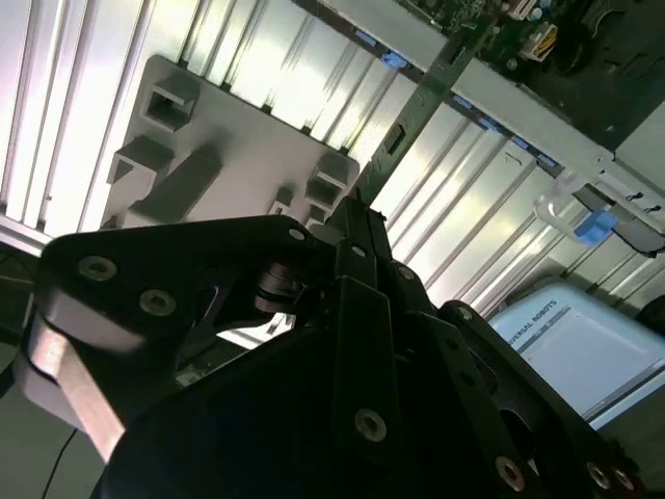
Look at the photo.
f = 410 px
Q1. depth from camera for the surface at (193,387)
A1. 66 millimetres

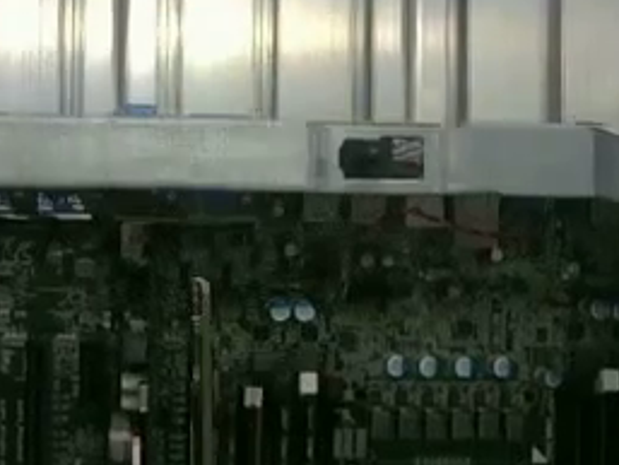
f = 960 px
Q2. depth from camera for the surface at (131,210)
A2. 333 millimetres

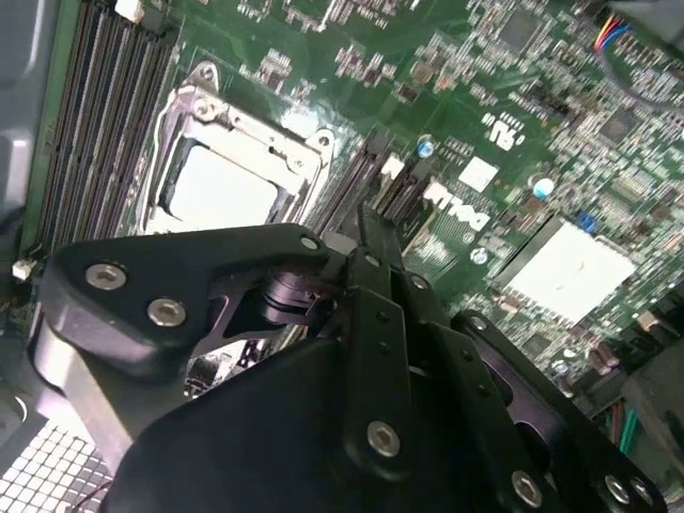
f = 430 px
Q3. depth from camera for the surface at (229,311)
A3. 103 millimetres

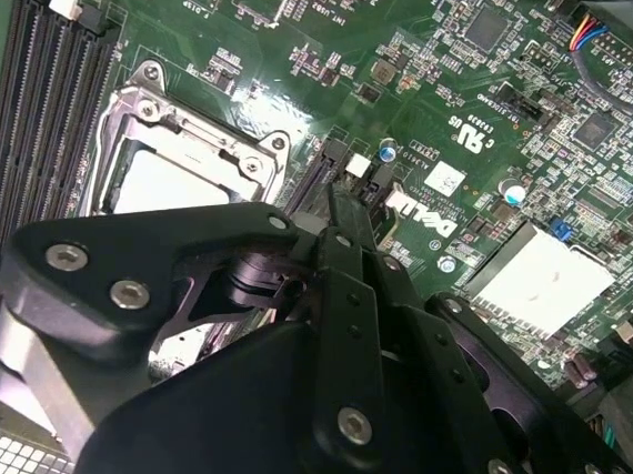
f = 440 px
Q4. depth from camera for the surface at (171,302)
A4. 76 millimetres

